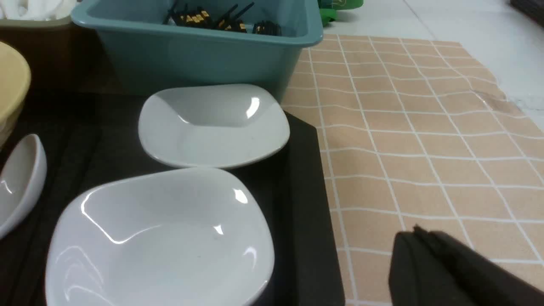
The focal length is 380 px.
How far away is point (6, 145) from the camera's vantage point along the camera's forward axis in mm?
341

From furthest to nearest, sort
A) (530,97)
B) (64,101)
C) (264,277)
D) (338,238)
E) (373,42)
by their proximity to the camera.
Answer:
(373,42)
(530,97)
(64,101)
(338,238)
(264,277)

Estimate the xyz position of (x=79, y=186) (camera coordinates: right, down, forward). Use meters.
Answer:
(-0.161, 0.021, 0.310)

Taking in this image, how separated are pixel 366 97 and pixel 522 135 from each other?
0.167 meters

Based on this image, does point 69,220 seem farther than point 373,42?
No

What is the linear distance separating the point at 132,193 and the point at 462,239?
0.817 feet

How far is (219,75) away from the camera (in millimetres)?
383

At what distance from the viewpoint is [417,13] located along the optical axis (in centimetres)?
67.5

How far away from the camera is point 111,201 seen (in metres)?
0.268

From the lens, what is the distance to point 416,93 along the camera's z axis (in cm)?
46.2

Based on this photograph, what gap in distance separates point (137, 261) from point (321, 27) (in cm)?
25.7

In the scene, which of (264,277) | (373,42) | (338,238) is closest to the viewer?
(264,277)

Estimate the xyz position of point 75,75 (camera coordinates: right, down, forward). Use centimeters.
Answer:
(-21.3, -8.8, 40.4)

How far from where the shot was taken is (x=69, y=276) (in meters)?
0.225

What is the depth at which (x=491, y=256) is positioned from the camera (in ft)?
0.937

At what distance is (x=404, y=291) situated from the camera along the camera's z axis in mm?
89

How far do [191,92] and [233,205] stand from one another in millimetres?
156

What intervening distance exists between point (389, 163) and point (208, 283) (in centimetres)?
20.1

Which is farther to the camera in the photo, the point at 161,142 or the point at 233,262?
the point at 161,142

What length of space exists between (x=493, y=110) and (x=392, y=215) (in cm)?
22.4

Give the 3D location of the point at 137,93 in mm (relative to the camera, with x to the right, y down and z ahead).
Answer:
(-149, -70, 406)

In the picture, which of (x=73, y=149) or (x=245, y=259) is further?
(x=73, y=149)

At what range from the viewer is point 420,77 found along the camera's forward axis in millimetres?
494
